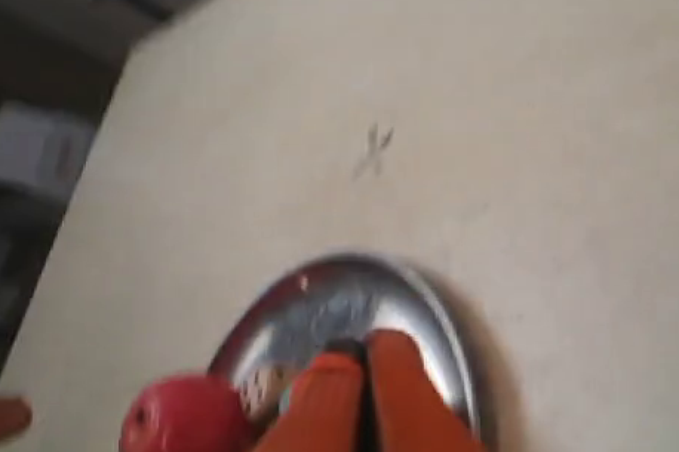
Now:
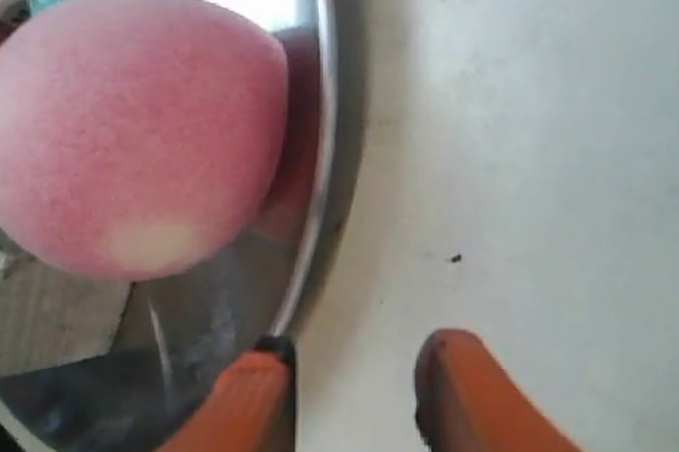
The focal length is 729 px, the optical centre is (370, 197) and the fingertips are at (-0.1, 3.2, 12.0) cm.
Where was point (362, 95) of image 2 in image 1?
[493, 430]
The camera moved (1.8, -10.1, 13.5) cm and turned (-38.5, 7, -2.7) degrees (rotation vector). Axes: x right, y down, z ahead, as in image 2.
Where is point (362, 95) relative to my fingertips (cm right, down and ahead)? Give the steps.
In image 1: (493, 430)
Lens distortion: small
Corrected for the turn = (493, 430) rotated by (38.5, -7, 2.7) degrees = (402, -76)
Parallax in y = -76 - 95 = -171 px
Pixels from centre = -76 - 197 = -273 px
Depth = (focal length · move down - pixels from centre · move ahead) / parallax = (729 · (-10.1) - (-273) · 13.5) / (-171) = (-7362.9 - (-3685.5)) / (-171) = -3677.4 / (-171) = 21.5 cm
Right of the camera = (x - centre x) · depth / focal length = (362 - 370) · 21.5 / 729 = -0.2 cm
Down from the camera = (y - centre y) · depth / focal length = (95 - 197) · 21.5 / 729 = -3.0 cm
From the fingertips = (right, down, depth) - fingertips = (-0.2, -3.0, 21.5) - (-0.1, 3.2, 12.0) = (-0.1, -6.2, 9.5) cm
Would the fingertips close on that exact spot? no
